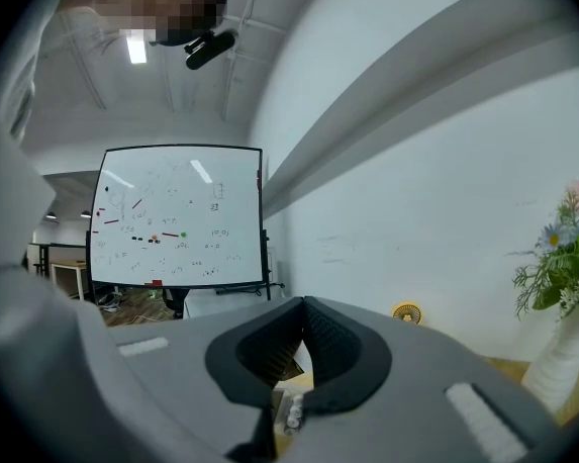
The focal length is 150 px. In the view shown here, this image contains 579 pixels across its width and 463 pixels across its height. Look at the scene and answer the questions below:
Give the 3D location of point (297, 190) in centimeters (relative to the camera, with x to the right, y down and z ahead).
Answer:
(4.9, -25.7, 93.1)

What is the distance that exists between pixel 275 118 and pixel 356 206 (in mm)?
831

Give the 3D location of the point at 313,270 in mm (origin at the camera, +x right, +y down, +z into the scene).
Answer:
(125, 206, 783)

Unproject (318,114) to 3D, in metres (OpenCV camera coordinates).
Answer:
(0.093, -0.397, 0.429)

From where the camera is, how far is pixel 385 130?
36.4 centimetres

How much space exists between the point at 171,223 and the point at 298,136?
811 millimetres

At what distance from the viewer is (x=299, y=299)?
0.108 m

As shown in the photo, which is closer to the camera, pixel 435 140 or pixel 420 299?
pixel 435 140

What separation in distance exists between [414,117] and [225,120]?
2750 millimetres

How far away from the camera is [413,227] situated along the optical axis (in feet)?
1.066

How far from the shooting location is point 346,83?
298mm

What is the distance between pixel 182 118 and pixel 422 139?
3.108 m

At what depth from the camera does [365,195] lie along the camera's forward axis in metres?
0.469

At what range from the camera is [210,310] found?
788 millimetres

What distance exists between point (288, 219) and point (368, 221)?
661 millimetres

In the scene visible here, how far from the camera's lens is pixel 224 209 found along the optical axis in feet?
2.814

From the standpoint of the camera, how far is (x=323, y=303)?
0.099 m

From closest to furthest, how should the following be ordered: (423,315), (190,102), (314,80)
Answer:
(423,315), (314,80), (190,102)

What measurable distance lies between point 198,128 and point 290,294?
270.9 centimetres

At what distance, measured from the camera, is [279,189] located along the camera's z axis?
3.730ft

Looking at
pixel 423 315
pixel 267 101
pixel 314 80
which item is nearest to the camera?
pixel 423 315

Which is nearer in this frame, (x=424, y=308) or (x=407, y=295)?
(x=424, y=308)

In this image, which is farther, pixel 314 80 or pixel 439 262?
pixel 314 80
